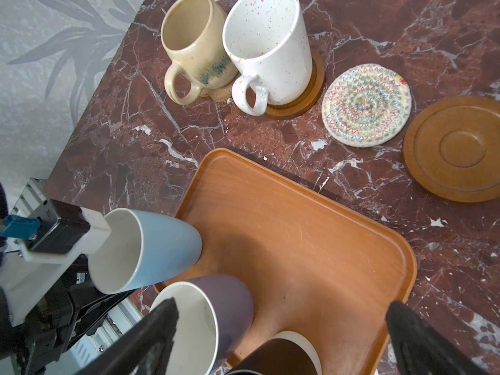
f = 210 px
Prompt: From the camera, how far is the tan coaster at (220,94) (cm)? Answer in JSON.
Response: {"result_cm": 35.2}

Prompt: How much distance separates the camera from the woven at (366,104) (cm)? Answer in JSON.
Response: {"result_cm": 26.7}

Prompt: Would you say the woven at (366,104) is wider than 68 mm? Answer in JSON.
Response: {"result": true}

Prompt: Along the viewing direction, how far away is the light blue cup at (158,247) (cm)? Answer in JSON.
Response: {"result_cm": 23.4}

